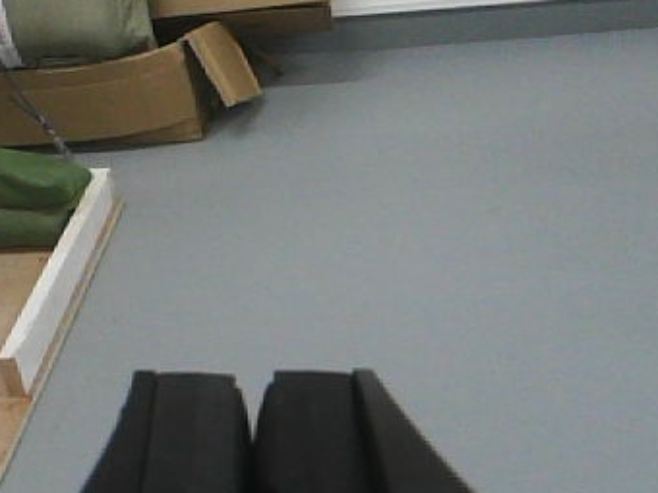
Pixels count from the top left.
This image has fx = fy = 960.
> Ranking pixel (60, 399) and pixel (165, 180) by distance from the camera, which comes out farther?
Pixel (165, 180)
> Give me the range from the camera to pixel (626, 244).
182 cm
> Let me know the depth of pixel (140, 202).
211 cm
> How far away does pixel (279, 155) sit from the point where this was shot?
225 cm
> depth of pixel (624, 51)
262 cm
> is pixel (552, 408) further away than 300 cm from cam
No
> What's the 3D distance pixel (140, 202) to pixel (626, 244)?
101 cm
